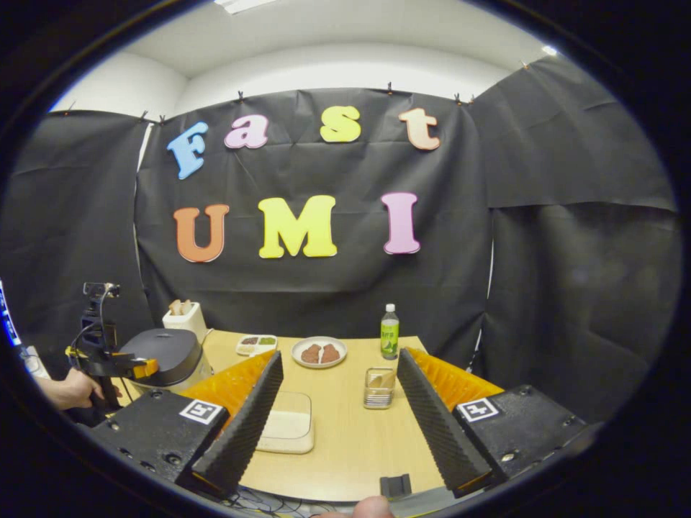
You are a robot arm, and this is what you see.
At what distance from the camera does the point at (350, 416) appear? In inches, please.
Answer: approx. 18.0 inches
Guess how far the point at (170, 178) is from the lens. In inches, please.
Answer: approx. 34.8 inches
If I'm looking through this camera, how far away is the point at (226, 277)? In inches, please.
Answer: approx. 39.3 inches
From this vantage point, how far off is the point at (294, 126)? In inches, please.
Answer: approx. 38.2 inches
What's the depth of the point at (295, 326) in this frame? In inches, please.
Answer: approx. 40.9 inches
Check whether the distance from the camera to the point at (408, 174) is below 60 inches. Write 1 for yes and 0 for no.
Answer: 1
